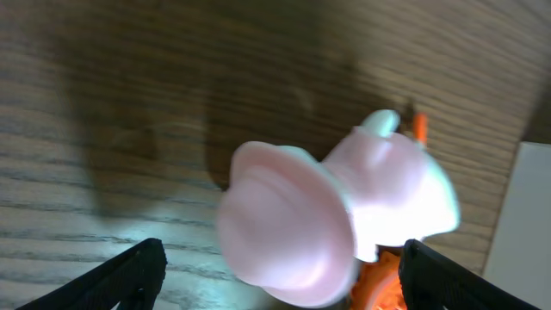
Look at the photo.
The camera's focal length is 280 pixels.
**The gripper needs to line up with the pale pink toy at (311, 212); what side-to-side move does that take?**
Right 12 millimetres.

